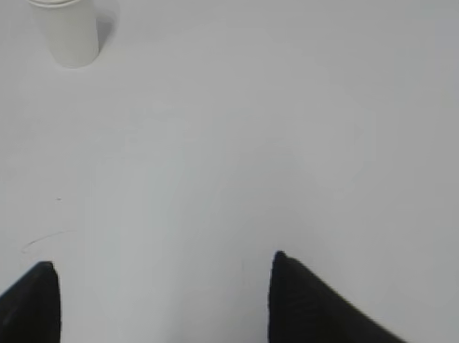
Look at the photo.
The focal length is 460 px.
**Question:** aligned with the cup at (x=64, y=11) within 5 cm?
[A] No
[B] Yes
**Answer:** [A]

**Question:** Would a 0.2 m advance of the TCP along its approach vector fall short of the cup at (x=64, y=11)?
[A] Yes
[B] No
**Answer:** [A]

